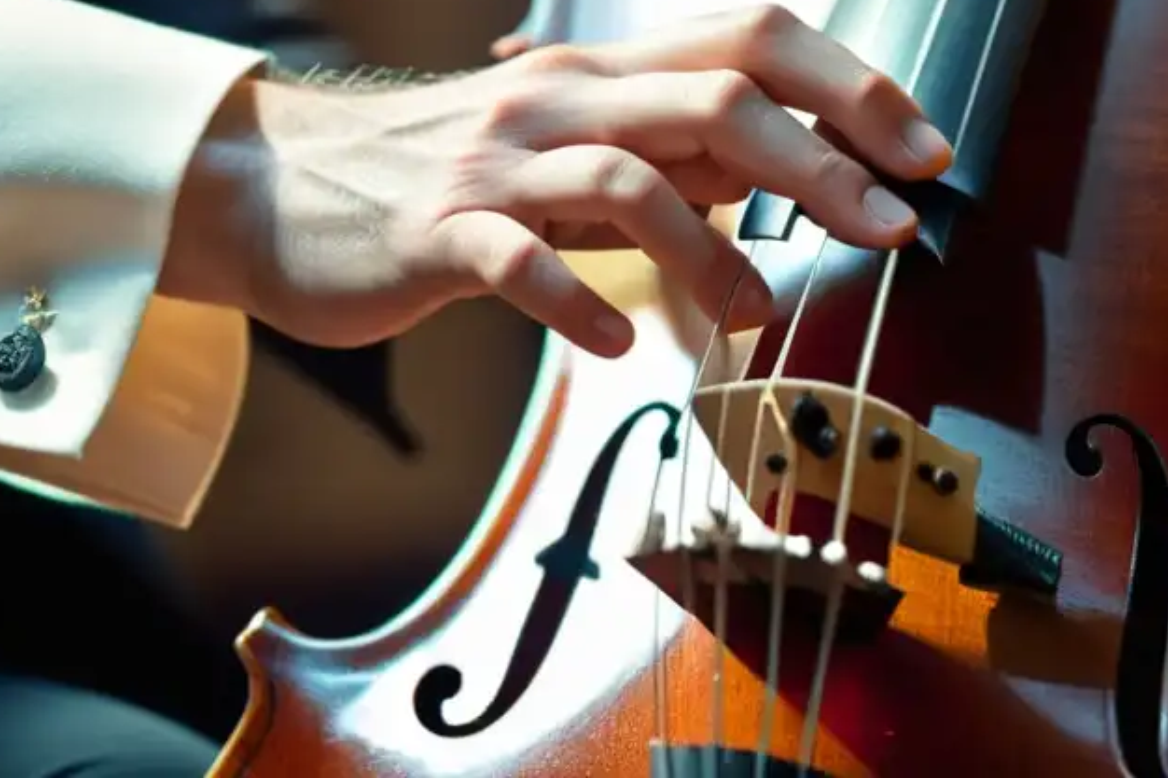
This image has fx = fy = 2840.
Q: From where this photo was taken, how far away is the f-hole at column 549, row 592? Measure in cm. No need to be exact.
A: The image puts the f-hole at column 549, row 592 at a depth of 79 cm.
